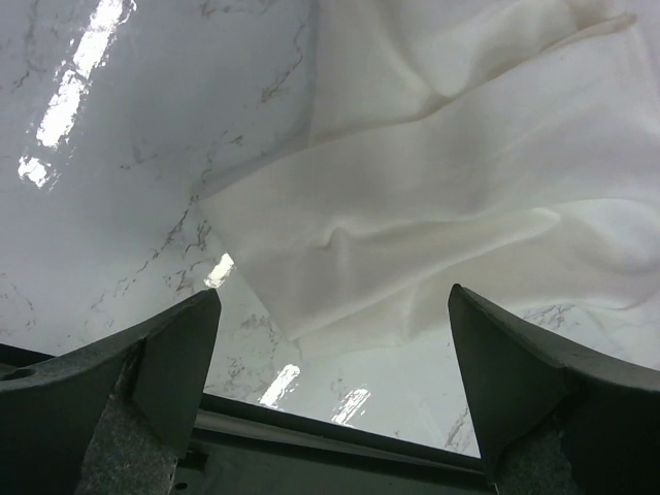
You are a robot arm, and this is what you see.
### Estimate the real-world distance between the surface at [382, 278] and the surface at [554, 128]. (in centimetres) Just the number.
10.1

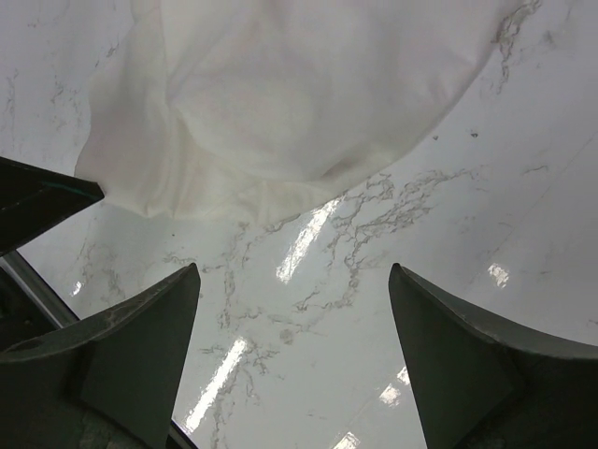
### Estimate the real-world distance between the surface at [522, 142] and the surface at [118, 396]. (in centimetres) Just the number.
23.5

